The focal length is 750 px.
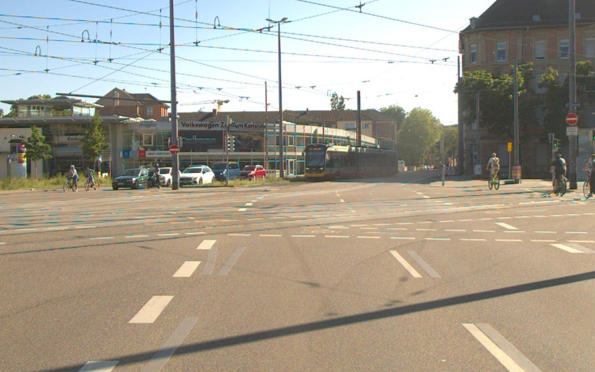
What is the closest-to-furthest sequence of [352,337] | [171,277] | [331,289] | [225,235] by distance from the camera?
1. [352,337]
2. [331,289]
3. [171,277]
4. [225,235]

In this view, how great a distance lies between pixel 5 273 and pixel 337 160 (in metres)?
63.8

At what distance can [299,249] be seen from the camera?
1376cm

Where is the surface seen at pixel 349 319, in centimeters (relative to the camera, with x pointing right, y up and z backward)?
(54, -132, -780)

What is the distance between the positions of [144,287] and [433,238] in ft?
25.0

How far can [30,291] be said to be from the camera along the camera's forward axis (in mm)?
9490

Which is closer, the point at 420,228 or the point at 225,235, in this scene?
the point at 225,235

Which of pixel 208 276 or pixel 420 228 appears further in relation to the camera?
pixel 420 228

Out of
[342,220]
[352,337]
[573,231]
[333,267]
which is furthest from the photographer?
[342,220]

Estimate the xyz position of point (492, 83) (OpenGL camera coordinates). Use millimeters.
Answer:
(18966, 9499, -72322)

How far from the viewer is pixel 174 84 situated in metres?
47.3

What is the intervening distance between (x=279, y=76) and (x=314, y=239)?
54.8 m

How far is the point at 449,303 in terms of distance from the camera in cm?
884

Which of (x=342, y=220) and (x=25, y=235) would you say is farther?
(x=342, y=220)

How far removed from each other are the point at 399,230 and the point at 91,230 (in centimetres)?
725

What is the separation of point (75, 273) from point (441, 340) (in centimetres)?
595

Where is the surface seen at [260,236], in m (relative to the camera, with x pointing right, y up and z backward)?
(-0.78, -1.00, -15.78)

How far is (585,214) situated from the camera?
2208 centimetres

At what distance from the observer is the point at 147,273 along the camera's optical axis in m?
10.9

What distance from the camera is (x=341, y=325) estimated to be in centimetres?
757

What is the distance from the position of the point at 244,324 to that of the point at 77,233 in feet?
33.1

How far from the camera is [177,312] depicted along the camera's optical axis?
8147 mm

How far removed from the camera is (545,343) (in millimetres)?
6843
